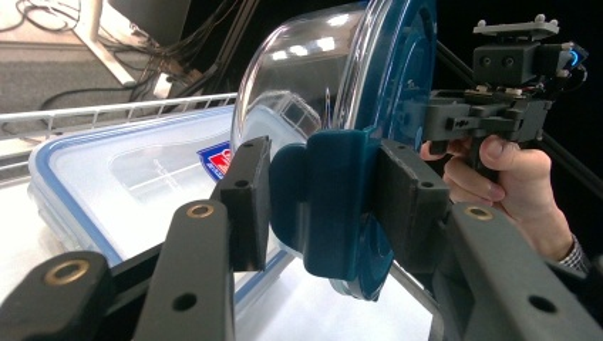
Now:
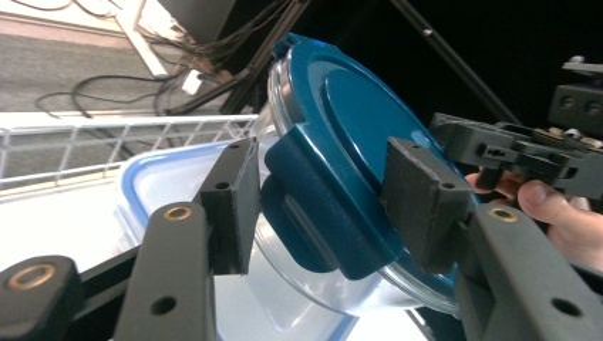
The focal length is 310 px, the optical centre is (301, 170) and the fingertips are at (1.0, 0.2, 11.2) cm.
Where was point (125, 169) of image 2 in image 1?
[39, 150]
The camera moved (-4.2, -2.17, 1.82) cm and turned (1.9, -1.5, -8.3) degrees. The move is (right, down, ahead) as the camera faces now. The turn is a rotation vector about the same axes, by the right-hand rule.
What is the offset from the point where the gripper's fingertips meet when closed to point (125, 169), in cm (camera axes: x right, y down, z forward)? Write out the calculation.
Same point in image 1: (39, 150)
Lens distortion: small
Corrected for the turn = (39, 150) rotated by (-1.9, 1.5, 8.3) degrees = (58, 124)
Disparity in x = 58 - 125 = -67 px
Pixels from centre = 58 - 301 = -243 px
Depth = (focal length × move right - pixels from centre × move ahead) / disparity = (310 × (-4.2) - (-243) × 1.82) / (-67) = (-1302 - (-442.26)) / (-67) = -859.74 / (-67) = 12.8 cm
Right of the camera = (x - centre x) × depth / focal length = (125 - 301) × 12.8 / 310 = -7.3 cm
Down from the camera = (y - centre y) × depth / focal length = (169 - 170) × 12.8 / 310 = 0.0 cm
From the fingertips = (right, down, depth) - fingertips = (-7.3, 0.0, 12.8) - (1.0, 0.2, 11.2) = (-8.3, -0.2, 1.6) cm
Would the fingertips close on that exact spot? no
